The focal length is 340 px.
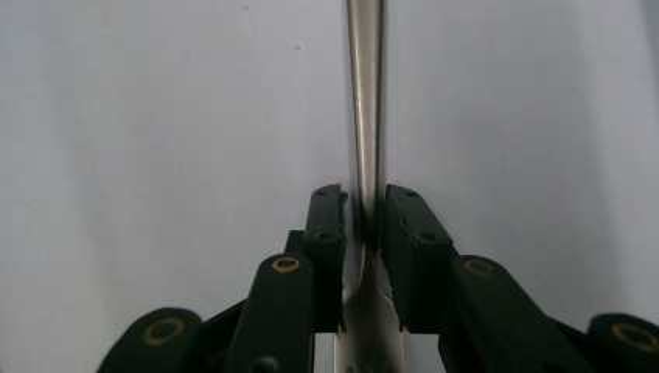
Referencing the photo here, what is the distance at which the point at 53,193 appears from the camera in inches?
4.39

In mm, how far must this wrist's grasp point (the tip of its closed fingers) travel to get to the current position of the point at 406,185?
19

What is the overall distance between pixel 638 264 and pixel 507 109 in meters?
0.065

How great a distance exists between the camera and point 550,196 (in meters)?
0.107

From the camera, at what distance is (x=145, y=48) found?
10.9cm

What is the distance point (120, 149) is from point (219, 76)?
0.134 feet

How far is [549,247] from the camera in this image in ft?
0.352

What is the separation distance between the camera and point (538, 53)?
10.6 centimetres

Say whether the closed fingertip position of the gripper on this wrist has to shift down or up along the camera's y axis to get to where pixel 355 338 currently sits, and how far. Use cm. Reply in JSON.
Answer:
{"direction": "down", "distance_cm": 3.4}

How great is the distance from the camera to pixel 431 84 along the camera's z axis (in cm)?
10.7

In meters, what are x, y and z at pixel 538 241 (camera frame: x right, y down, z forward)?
(0.067, 0.017, 0.107)

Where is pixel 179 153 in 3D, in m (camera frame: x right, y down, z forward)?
(-0.049, -0.011, 0.110)

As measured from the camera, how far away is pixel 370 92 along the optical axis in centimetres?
10.3

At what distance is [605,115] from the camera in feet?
0.347

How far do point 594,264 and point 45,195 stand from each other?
0.181m

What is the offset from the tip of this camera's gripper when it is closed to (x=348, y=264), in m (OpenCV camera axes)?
(-0.003, 0.014, -0.016)

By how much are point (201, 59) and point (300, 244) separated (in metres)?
0.071

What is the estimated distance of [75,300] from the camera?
0.113 m

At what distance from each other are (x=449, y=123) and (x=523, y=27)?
3.8 cm

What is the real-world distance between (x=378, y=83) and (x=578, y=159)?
0.068m

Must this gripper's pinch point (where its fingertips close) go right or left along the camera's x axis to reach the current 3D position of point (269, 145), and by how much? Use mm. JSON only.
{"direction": "left", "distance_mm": 28}

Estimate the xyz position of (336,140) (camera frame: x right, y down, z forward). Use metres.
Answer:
(0.003, -0.015, 0.108)
